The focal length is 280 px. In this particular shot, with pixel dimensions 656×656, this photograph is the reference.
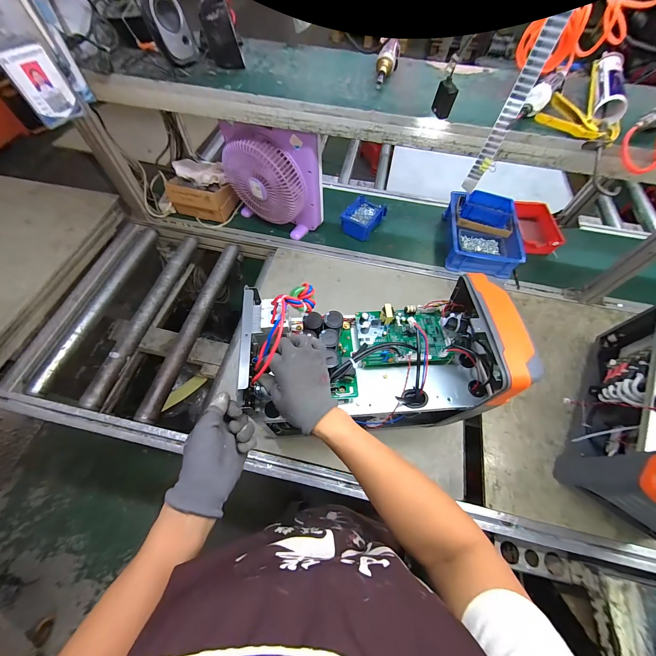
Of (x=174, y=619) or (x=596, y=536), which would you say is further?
(x=596, y=536)

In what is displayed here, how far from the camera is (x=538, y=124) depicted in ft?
1.861

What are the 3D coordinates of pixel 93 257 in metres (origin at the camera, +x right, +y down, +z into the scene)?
(-0.772, -0.230, 0.925)

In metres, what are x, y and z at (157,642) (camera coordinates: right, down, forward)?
(-0.112, 0.207, 0.186)

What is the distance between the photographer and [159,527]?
296 mm

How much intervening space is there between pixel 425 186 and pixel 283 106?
72.2 centimetres

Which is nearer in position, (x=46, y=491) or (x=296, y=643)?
(x=296, y=643)

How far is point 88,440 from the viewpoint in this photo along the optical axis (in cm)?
133.3

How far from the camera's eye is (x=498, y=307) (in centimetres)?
45.9

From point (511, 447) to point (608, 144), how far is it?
64.4cm

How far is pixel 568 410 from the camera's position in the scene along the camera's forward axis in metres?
0.694

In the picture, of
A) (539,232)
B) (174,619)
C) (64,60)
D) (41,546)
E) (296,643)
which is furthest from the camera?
(41,546)

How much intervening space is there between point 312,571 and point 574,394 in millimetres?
813

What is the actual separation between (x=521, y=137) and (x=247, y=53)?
0.697 metres

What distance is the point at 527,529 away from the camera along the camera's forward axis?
59.3cm

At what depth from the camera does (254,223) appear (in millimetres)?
994

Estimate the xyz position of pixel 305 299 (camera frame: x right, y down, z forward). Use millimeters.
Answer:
(-34, -43, 422)

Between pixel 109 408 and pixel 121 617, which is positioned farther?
pixel 109 408

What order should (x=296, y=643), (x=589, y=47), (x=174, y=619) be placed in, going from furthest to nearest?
(x=589, y=47)
(x=174, y=619)
(x=296, y=643)

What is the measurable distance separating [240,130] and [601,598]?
1.333 meters

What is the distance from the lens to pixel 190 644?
0.584 ft

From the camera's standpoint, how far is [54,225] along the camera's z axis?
86.3cm

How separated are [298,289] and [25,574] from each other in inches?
67.68
